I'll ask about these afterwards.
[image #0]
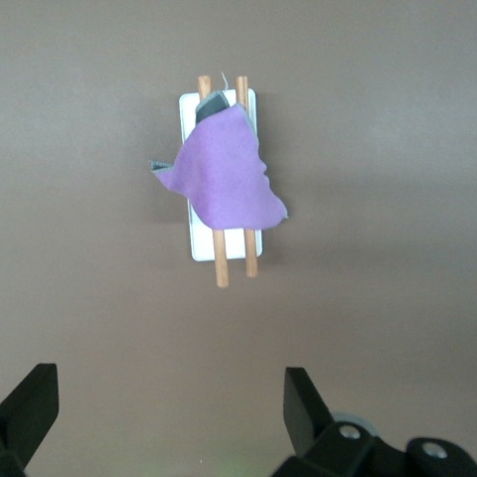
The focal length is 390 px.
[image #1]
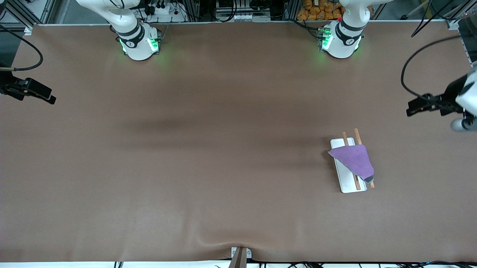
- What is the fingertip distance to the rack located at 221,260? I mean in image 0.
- 30.5 centimeters
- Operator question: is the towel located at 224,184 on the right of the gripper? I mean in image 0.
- Yes
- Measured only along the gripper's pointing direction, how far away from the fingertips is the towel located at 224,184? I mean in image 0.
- 28.5 centimeters
